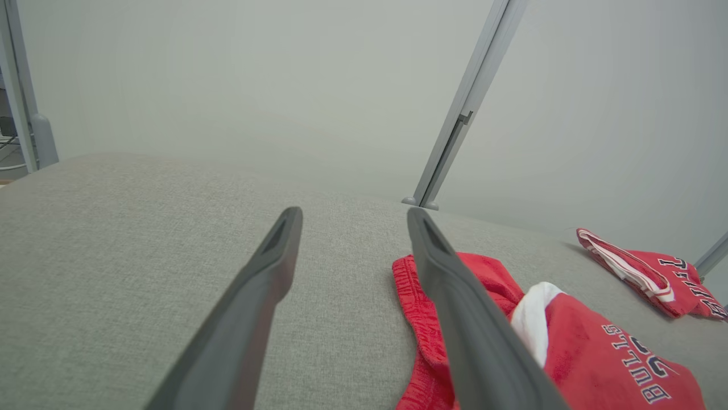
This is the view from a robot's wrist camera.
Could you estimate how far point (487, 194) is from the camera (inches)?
31.2
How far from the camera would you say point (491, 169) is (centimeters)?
75.4
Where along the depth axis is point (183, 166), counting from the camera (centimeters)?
41.4
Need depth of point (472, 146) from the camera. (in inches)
28.4
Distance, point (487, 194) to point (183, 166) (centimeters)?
73.1
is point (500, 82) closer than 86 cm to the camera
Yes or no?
yes
